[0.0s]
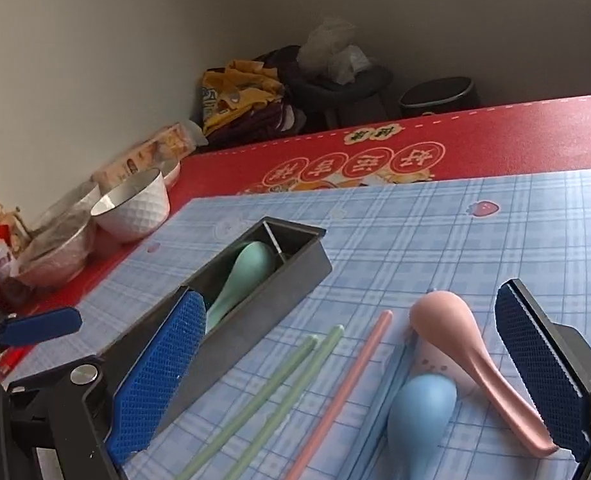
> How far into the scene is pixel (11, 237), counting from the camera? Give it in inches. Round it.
27 inches
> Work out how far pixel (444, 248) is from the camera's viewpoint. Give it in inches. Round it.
12 inches
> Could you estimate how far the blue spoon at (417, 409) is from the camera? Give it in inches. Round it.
8 inches
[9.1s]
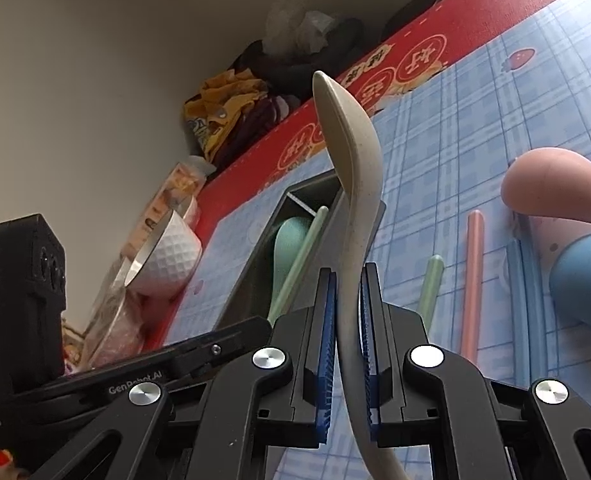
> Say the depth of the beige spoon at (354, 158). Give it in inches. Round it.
5 inches
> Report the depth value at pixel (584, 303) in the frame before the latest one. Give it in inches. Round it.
8 inches
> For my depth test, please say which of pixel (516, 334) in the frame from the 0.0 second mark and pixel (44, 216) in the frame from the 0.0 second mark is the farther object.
pixel (44, 216) in the frame from the 0.0 second mark
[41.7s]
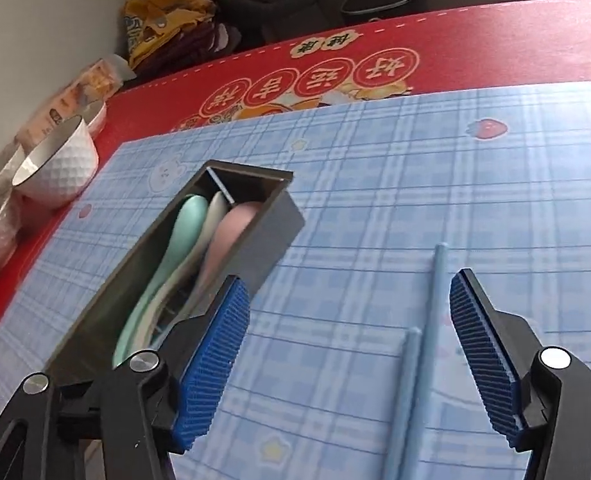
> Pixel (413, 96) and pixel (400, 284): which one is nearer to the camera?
pixel (400, 284)
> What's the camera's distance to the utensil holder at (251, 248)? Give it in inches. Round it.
9 inches
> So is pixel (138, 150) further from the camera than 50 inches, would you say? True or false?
false
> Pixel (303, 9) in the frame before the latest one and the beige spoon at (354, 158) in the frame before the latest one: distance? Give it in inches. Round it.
43 inches
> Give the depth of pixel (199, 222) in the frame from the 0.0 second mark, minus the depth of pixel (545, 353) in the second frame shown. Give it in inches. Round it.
18 inches
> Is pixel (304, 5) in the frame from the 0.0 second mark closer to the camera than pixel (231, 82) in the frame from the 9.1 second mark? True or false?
false
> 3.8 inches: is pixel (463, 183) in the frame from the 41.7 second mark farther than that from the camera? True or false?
true
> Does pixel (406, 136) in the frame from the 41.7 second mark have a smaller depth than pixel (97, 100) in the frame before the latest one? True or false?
true
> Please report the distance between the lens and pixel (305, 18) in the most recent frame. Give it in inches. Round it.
42 inches
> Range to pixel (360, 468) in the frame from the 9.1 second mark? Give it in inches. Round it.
7 inches
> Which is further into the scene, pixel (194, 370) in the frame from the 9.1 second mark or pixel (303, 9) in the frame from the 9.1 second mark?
pixel (303, 9) in the frame from the 9.1 second mark
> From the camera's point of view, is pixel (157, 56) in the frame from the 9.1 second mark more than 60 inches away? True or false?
false
